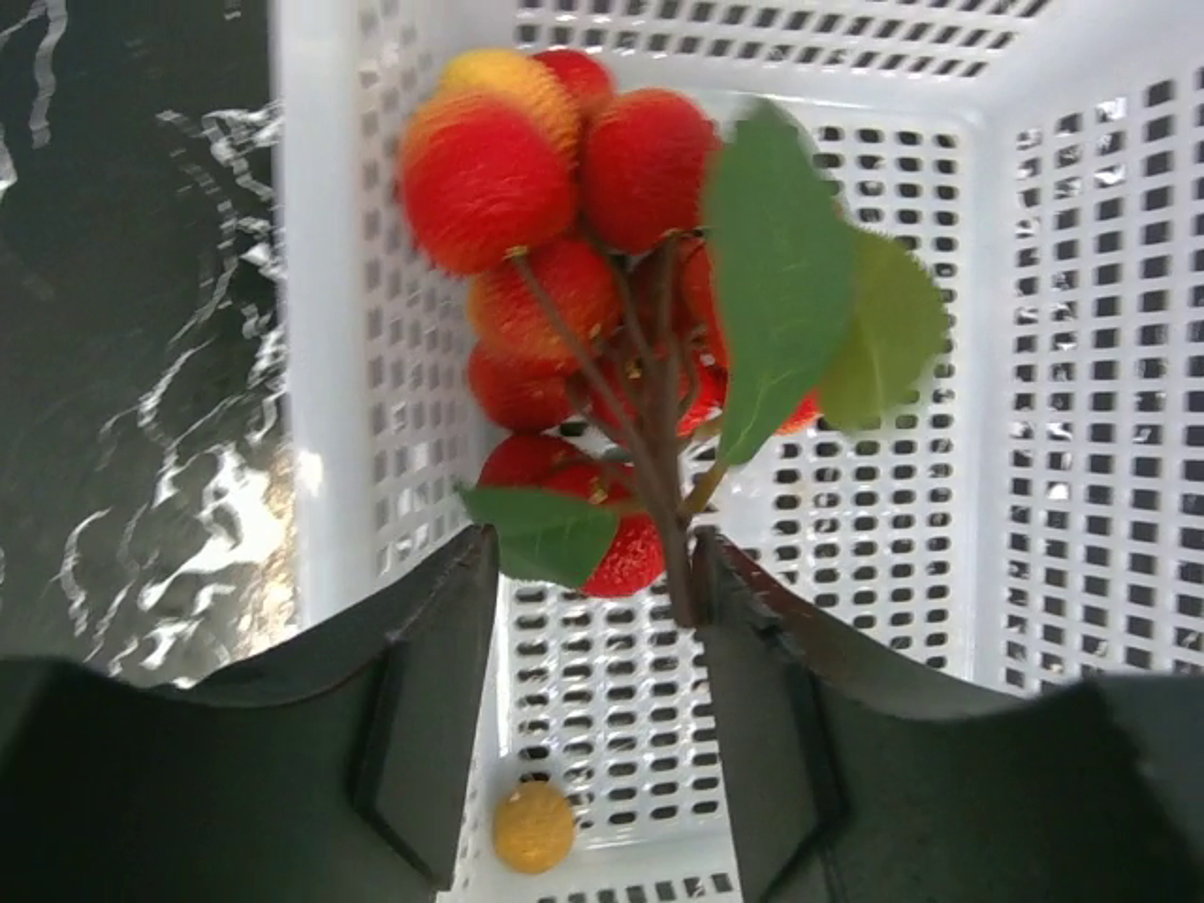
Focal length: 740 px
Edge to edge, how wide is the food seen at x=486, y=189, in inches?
about 1.4 in

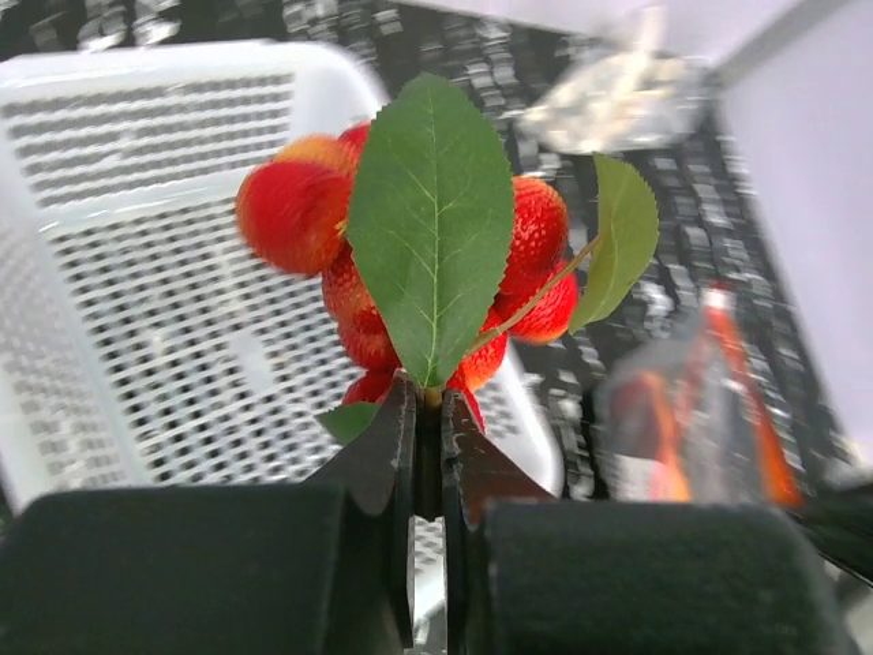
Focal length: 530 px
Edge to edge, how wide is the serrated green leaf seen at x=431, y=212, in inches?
about 1.5 in

